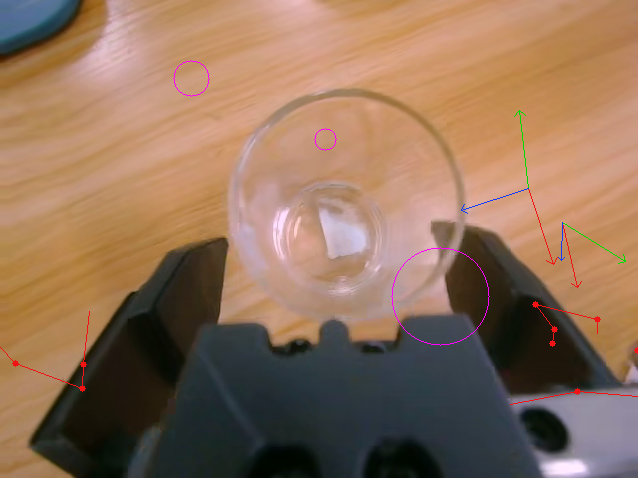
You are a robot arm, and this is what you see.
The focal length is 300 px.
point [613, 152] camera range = 18.6 cm
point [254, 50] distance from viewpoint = 17.6 cm
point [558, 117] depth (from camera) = 18.5 cm
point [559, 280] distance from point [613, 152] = 9.3 cm
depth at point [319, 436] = 4.1 cm
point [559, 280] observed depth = 18.0 cm
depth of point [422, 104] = 18.0 cm
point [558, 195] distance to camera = 18.2 cm
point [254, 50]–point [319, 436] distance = 20.5 cm
